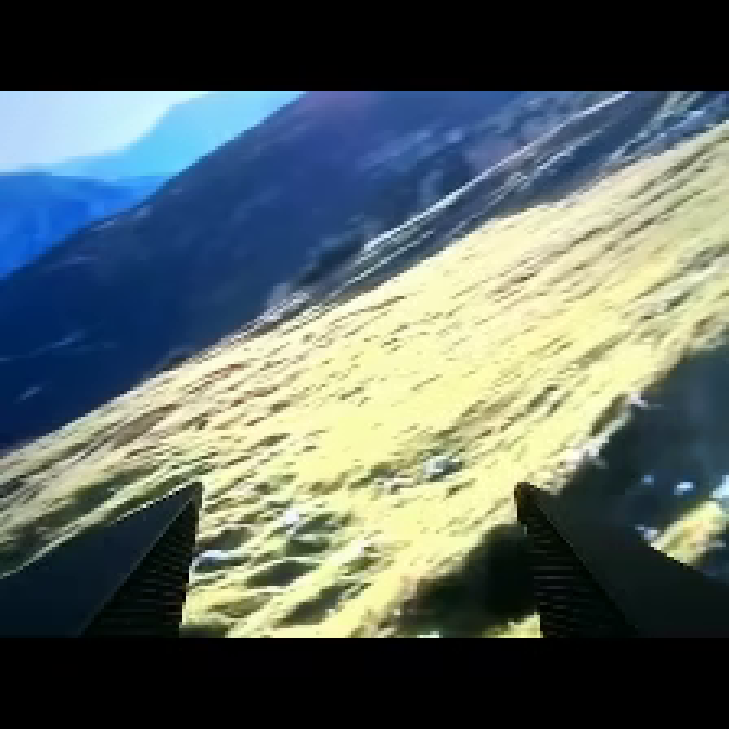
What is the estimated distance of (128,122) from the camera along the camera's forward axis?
0.510 m

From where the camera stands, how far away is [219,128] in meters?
0.497

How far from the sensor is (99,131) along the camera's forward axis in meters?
0.513

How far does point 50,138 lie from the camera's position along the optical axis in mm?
518

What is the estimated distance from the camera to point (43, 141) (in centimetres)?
51.8

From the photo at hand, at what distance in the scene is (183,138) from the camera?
1.644 feet

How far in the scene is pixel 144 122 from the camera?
20.01 inches
